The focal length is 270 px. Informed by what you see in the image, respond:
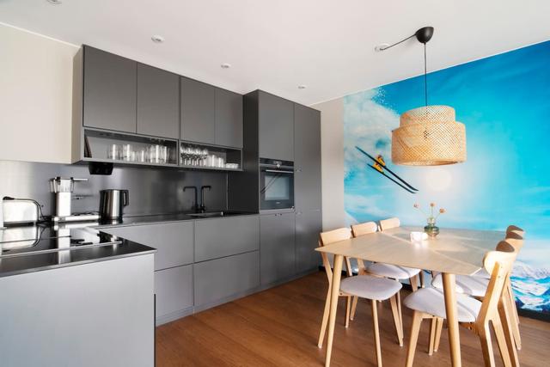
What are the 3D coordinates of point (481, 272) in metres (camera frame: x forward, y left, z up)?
(2.28, -1.71, -0.73)

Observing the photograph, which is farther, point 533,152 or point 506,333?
point 533,152

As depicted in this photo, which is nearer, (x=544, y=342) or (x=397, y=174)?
(x=544, y=342)

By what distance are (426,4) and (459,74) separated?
1.37m

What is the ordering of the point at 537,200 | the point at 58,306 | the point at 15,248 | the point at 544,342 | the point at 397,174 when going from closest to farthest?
the point at 58,306
the point at 15,248
the point at 544,342
the point at 537,200
the point at 397,174

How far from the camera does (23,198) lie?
7.54ft

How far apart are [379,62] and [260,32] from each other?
4.52 feet

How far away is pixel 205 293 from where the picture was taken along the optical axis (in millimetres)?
2740

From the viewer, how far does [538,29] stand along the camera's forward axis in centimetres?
242

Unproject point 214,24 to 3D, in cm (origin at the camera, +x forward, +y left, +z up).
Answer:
(227, 50, 131)

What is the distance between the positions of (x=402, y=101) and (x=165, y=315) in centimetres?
353

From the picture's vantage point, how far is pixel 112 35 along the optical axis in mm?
2391

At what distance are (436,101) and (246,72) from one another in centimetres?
224

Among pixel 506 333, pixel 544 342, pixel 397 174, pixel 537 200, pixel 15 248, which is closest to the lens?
pixel 15 248

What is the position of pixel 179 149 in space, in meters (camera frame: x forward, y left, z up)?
(2.90, 1.01, 0.36)

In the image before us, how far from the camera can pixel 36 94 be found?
2408 mm

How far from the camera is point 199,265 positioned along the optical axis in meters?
2.71

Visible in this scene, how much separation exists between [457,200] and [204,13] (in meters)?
3.13

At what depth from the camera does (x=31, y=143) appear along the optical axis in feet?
7.84

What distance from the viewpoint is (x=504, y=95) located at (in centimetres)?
280

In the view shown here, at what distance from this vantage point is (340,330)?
236cm

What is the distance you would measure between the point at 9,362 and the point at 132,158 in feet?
6.60
